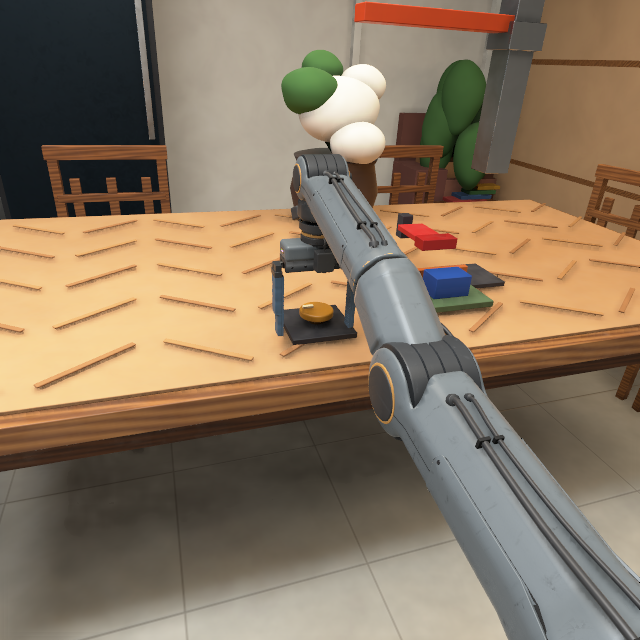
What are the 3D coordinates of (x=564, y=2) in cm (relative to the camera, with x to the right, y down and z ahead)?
(144.1, -187.2, 290.1)

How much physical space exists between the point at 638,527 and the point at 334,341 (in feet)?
4.236

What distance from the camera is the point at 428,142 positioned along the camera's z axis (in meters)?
3.352

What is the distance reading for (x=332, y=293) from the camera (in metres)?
1.158

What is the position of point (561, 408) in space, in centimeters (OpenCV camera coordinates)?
(102.2, 37.4, 208.2)

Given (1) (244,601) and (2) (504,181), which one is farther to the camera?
(2) (504,181)

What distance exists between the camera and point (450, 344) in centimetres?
53.0

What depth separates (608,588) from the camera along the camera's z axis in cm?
32.8

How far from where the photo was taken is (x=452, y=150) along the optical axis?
3.503 m

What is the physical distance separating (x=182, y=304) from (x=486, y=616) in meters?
1.101

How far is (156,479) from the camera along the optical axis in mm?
1630

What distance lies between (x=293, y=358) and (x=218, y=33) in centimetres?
290.7

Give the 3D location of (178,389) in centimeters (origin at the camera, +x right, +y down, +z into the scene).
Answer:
(-23.1, 11.3, 80.4)

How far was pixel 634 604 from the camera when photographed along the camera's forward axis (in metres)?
0.316

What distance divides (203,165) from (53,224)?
202.2 centimetres

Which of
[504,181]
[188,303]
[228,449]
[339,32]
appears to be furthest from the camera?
[504,181]

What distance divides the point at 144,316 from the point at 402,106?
3198mm

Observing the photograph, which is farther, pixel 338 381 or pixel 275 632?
pixel 275 632

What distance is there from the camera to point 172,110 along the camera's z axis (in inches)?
125.02

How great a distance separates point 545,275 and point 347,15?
8.915ft

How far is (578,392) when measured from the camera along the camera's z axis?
7.196ft

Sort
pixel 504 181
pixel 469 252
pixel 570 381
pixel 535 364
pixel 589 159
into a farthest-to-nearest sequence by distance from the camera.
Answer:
pixel 504 181, pixel 589 159, pixel 570 381, pixel 469 252, pixel 535 364
